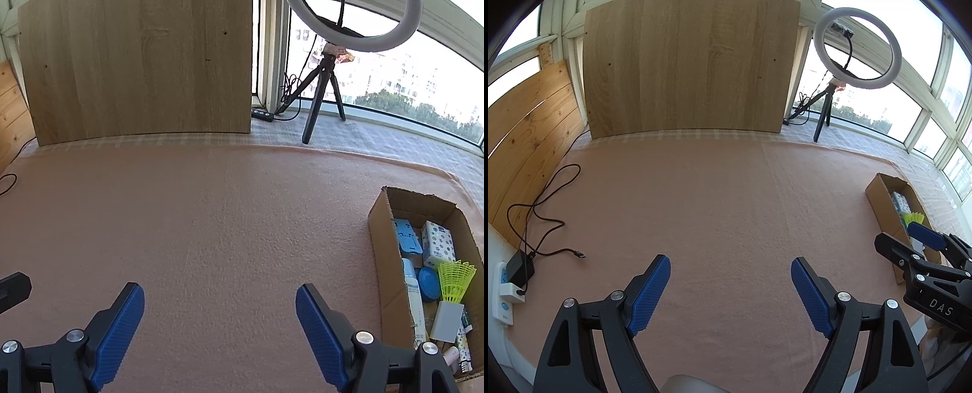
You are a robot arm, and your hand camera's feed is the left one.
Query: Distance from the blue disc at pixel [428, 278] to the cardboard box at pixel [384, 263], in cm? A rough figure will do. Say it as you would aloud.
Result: Eight centimetres
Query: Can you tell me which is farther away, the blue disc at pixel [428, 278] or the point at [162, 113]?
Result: The point at [162, 113]
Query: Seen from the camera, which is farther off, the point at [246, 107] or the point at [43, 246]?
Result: The point at [246, 107]
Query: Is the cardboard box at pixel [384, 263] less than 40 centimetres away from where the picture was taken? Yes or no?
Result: Yes
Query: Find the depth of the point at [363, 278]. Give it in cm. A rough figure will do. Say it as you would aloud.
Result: Twenty-seven centimetres
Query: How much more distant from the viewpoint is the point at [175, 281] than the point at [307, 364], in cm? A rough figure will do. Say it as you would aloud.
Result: Six centimetres
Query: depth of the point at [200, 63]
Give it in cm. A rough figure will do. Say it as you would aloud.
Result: Forty-two centimetres
